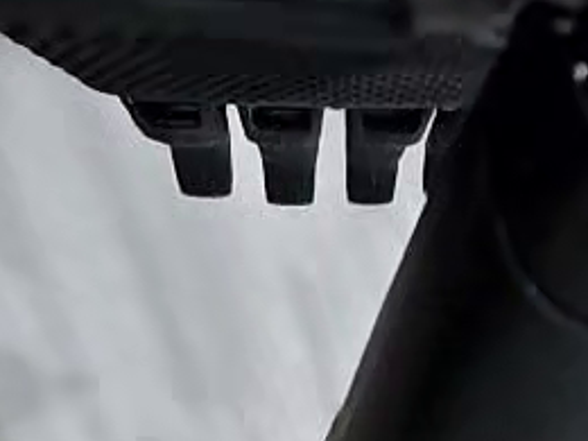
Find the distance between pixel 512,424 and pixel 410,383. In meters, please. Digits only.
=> 0.011
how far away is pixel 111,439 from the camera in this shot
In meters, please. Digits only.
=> 0.779
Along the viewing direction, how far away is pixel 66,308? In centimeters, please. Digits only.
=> 76.2
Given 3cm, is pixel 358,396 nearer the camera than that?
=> nope
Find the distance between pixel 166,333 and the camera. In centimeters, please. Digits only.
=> 82.4
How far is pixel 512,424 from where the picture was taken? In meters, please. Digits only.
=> 0.059
